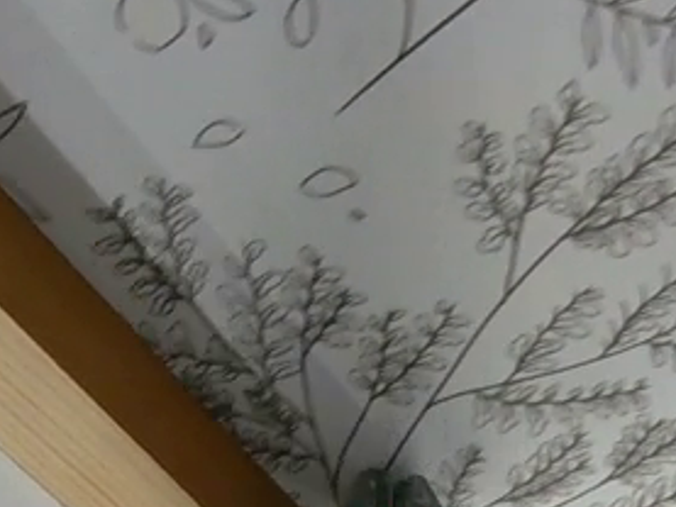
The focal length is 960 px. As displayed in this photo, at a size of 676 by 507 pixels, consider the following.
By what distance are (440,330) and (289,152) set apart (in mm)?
33

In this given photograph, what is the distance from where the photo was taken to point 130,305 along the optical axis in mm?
136

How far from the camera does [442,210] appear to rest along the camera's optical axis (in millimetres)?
130

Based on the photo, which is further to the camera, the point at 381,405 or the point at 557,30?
the point at 381,405

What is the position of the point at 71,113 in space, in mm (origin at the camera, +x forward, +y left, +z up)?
(126, 33, 17)

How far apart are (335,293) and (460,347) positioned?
0.02m

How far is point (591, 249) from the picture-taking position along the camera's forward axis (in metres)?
0.13

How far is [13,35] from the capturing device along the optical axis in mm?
122

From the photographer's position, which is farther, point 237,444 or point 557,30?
point 237,444

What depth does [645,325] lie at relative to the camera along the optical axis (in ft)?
0.45

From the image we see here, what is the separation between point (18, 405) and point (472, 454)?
0.218 ft

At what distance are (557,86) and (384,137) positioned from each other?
23 mm

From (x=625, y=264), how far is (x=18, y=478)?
0.318ft

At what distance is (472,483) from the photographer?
148 mm

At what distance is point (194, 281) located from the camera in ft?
0.44

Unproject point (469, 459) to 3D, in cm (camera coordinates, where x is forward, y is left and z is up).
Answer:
(14.6, -2.1, -3.2)

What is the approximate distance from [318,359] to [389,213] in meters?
0.03

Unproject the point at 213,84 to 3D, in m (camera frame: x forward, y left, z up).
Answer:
(0.124, 0.015, 0.021)

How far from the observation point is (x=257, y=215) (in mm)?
131

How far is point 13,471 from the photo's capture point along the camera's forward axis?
5.80 inches

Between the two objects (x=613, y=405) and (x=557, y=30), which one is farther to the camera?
(x=613, y=405)
